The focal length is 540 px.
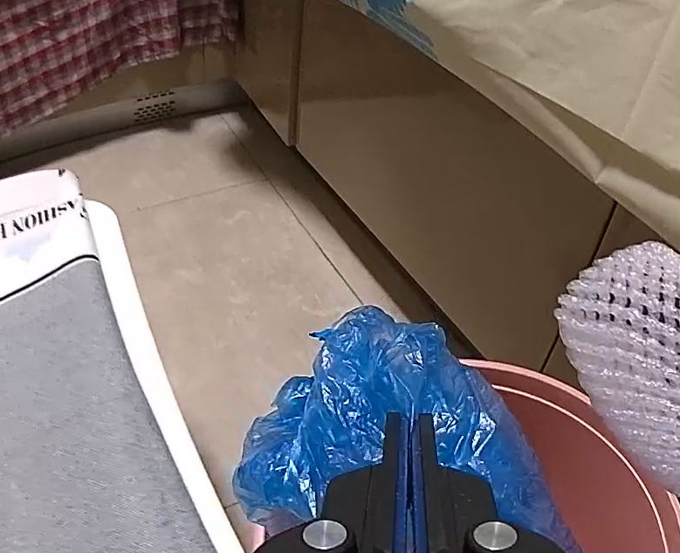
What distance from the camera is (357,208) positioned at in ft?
2.487

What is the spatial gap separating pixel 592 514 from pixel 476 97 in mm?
369

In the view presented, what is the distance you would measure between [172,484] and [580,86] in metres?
0.312

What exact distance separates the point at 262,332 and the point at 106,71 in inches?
26.65

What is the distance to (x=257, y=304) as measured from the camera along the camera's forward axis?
0.769 metres

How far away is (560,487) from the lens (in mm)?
345

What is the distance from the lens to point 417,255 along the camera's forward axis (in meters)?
0.649

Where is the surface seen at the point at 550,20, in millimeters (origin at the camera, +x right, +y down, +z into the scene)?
(129, -166, 297)

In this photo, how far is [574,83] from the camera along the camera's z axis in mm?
293

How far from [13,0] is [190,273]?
0.657 m

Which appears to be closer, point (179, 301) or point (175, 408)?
point (175, 408)

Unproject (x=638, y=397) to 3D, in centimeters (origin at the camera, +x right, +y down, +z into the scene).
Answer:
(9.4, 3.9, 14.9)

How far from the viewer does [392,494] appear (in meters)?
0.092

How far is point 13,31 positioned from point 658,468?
114.1 cm

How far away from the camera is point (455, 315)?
608mm

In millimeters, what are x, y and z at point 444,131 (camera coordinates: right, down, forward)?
(104, -148, 527)

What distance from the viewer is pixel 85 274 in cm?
31.9

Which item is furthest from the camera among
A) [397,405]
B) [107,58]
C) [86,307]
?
[107,58]

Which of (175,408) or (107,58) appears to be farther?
(107,58)

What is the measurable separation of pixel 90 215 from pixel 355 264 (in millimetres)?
512

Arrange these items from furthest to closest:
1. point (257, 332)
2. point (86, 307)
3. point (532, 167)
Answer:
point (257, 332), point (532, 167), point (86, 307)

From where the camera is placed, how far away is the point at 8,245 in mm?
346
